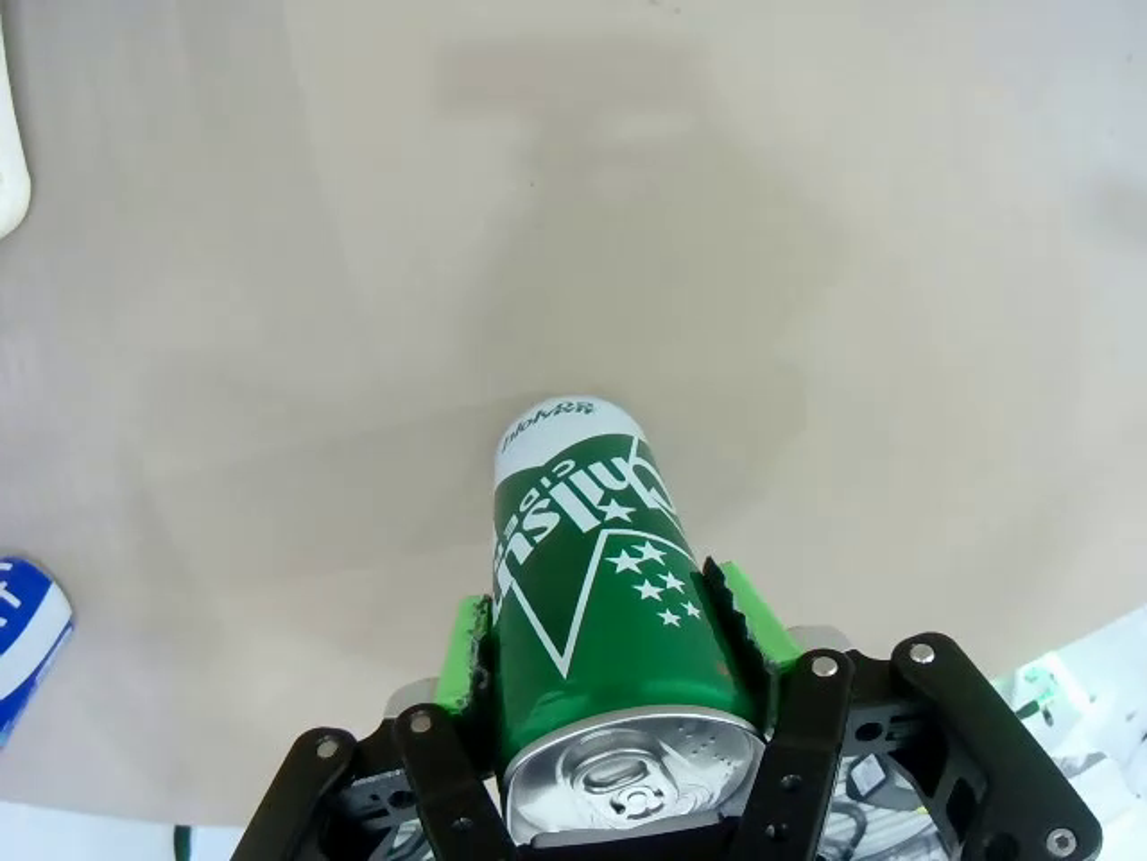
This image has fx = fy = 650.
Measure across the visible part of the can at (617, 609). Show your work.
Physical span ≈ 4.3 cm
Endpoints: (494, 626), (707, 598)
Span in pixels = √((707 − 494)² + (626 − 598)²) = 215 px
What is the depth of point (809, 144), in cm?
18.8
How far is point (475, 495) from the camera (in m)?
0.24
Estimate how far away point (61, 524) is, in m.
0.23
